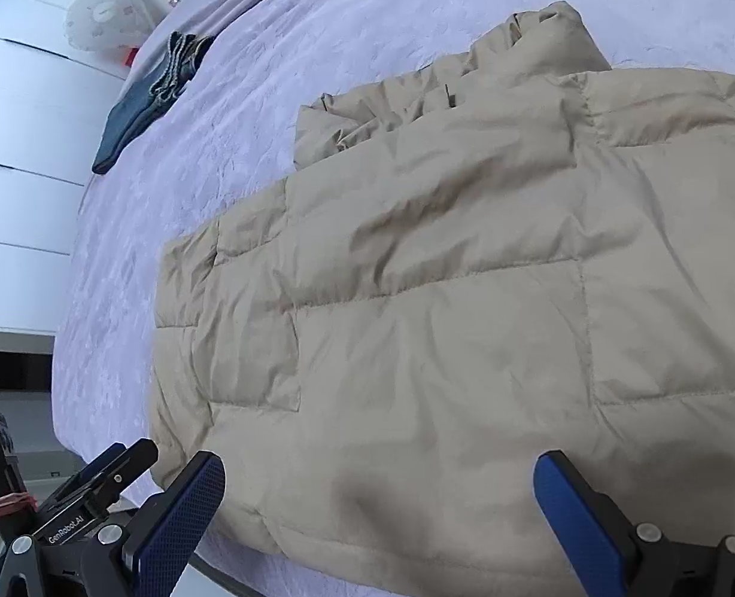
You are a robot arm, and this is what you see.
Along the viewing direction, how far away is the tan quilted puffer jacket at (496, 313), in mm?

116 millimeters

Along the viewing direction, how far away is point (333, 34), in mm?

327 millimeters

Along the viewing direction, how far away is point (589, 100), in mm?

114 millimeters

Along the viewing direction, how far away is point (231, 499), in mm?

167 millimeters

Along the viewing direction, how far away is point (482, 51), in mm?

187 millimeters

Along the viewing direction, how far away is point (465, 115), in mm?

136 millimeters

